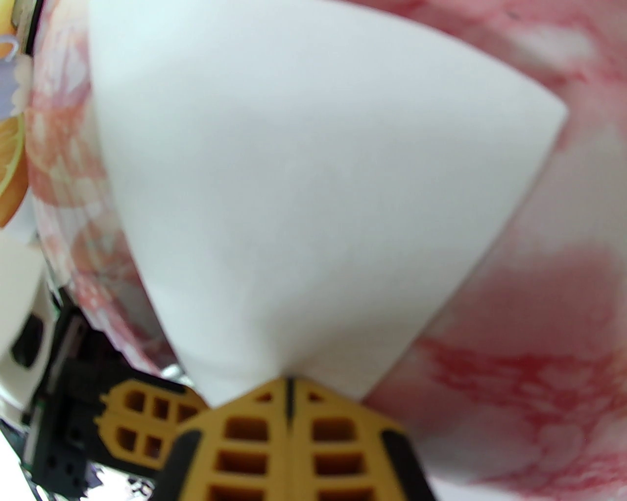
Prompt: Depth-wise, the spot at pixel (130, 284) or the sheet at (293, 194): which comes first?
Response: Closer: the sheet at (293, 194)

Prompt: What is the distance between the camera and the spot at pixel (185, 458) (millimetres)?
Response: It's about 49mm away.

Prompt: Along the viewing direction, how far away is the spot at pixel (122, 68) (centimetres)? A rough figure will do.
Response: Its depth is about 9cm.

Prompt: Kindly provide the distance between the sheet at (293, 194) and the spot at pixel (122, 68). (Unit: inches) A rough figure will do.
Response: Approximately 3in.

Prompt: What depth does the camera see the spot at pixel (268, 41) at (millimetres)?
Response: It's roughly 59mm from the lens.

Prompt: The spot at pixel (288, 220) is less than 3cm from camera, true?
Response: no

